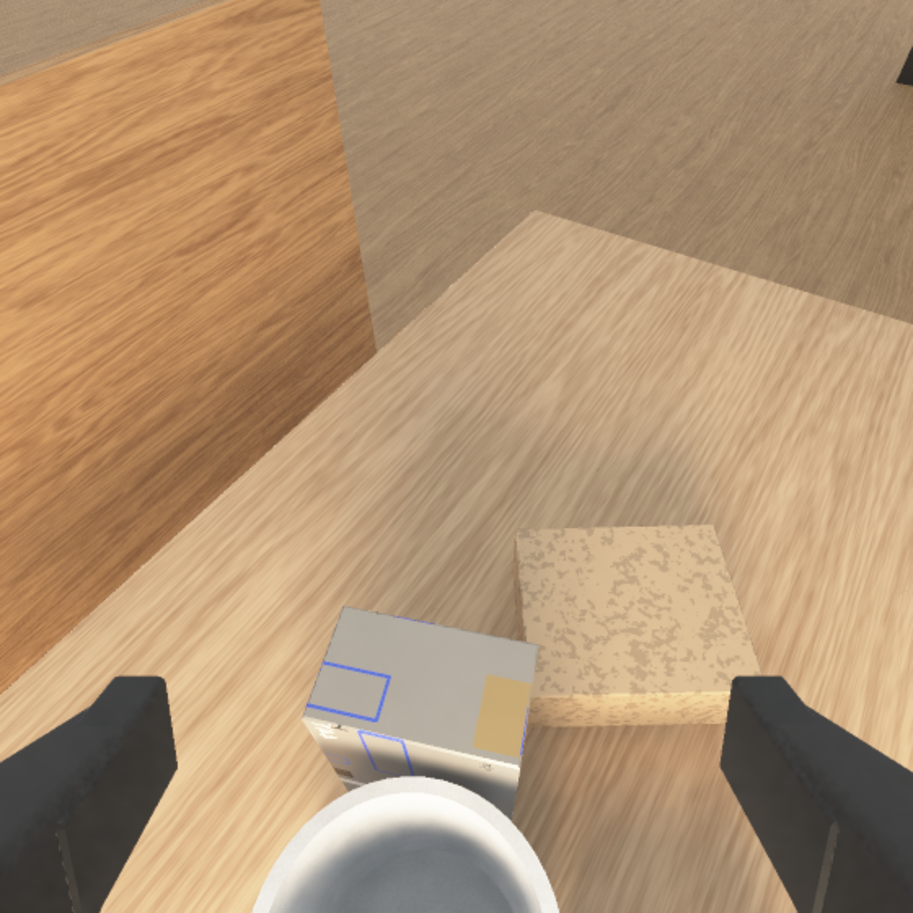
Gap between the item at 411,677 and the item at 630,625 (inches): 0.3
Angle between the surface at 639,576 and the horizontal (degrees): 0
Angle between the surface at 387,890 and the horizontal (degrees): 0
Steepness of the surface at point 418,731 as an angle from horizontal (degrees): 0
